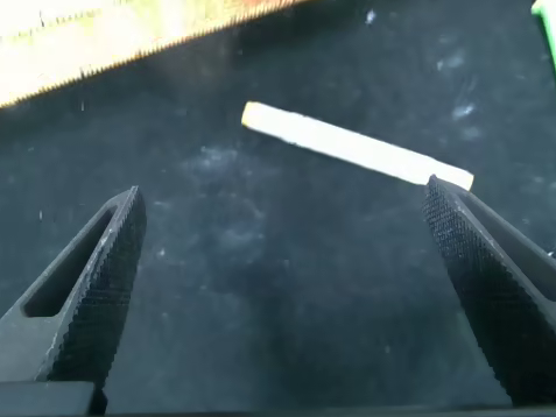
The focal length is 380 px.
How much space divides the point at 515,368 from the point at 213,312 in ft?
0.596

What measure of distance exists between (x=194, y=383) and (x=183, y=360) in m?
0.016

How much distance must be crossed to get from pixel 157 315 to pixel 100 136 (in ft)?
0.392

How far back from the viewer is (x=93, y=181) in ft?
0.763

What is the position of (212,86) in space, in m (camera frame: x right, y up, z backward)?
(-0.043, 0.080, -0.243)

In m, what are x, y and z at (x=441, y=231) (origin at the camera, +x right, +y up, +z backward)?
(0.048, -0.007, -0.113)

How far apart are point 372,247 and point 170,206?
0.134 metres

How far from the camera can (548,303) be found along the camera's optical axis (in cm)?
7.7

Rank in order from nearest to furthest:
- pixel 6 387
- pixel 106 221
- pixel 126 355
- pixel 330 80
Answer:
pixel 6 387 < pixel 106 221 < pixel 126 355 < pixel 330 80

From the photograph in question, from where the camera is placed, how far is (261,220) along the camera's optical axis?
0.244 meters

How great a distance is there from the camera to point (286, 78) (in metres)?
0.249

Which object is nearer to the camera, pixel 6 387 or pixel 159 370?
pixel 6 387

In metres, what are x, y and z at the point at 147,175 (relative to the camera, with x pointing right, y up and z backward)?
(-0.084, 0.021, -0.237)

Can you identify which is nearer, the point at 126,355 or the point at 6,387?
the point at 6,387

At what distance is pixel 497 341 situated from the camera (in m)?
0.090

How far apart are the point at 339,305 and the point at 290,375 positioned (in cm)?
5.4

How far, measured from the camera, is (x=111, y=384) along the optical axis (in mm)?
227

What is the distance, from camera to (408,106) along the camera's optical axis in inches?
10.16

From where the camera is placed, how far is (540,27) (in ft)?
0.887

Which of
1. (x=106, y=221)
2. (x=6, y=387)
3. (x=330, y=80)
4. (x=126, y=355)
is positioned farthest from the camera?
(x=330, y=80)

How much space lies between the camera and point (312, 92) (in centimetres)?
25.1

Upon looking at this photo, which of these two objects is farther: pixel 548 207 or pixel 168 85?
pixel 548 207

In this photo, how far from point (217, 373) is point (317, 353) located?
0.213 ft
